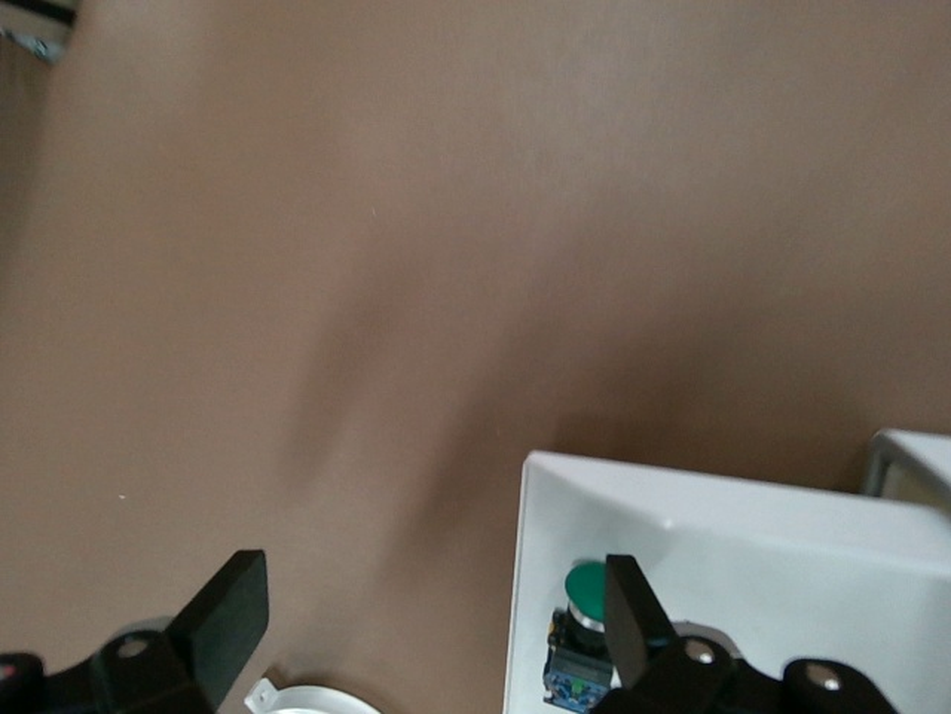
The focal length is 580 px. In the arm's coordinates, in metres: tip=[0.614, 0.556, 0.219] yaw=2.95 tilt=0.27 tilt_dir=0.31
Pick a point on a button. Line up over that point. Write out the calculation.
Button: pixel (581, 594)
Spot straight below the gripper: (537, 371)
Offset right in the picture ≈ 0.037 m
Offset up in the picture ≈ -0.094 m
Picture right, in the arm's axes = (cos(yaw), sin(yaw)) = (cos(2.95), sin(2.95)) = (-0.982, 0.190)
Picture up, in the arm's axes = (-sin(yaw), cos(yaw)) = (-0.190, -0.982)
Move = offset right × picture right + offset up × picture up = 0.037 × (-0.982, 0.190) + (-0.094) × (-0.190, -0.982) = (-0.018, 0.099) m
Goal = tip + move = (0.614, 0.556) + (-0.018, 0.099) = (0.596, 0.655) m
Distance to move = √((-0.018)² + 0.099²) = 0.101 m
Already lined up (within 0.02 m)? 0.101 ≥ 0.02, so no
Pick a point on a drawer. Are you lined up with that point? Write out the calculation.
Drawer: pixel (715, 534)
Spot straight below the gripper: (537, 371)
Offset right in the picture ≈ 0.100 m
Offset up in the picture ≈ -0.056 m
Picture right, in the arm's axes = (cos(yaw), sin(yaw)) = (cos(2.95), sin(2.95)) = (-0.982, 0.190)
Picture up, in the arm's axes = (-sin(yaw), cos(yaw)) = (-0.190, -0.982)
Move = offset right × picture right + offset up × picture up = 0.100 × (-0.982, 0.190) + (-0.056) × (-0.190, -0.982) = (-0.088, 0.074) m
Goal = tip + move = (0.614, 0.556) + (-0.088, 0.074) = (0.526, 0.630) m
Distance to move = √((-0.088)² + 0.074²) = 0.115 m
Lined up (within 0.02 m)? 0.115 ≥ 0.02, so no
